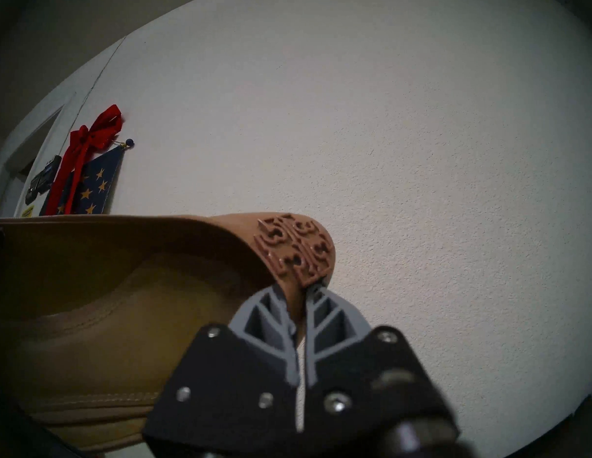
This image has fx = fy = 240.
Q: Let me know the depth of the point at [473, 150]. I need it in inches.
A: Around 13.8 in.
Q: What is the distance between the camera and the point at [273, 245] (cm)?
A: Around 10.5 cm.
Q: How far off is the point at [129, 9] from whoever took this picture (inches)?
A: Somewhere near 41.8 in.
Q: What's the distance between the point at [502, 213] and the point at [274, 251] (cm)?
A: About 36.3 cm, straight-line.
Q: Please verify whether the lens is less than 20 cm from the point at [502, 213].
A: No.
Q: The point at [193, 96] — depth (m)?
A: It's about 0.597 m away.
